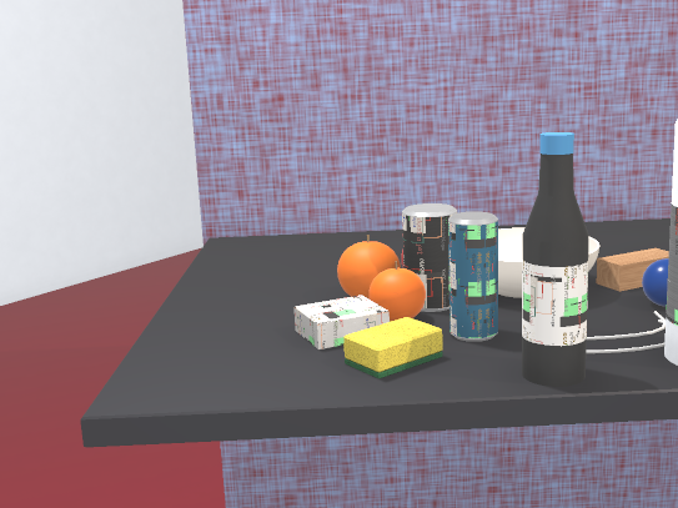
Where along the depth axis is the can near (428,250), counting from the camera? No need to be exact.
981 mm
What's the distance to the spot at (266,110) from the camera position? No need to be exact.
1410 mm
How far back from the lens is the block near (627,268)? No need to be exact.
1044 mm
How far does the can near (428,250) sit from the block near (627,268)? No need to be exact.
268 mm
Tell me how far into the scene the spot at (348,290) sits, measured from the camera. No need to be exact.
1037 mm
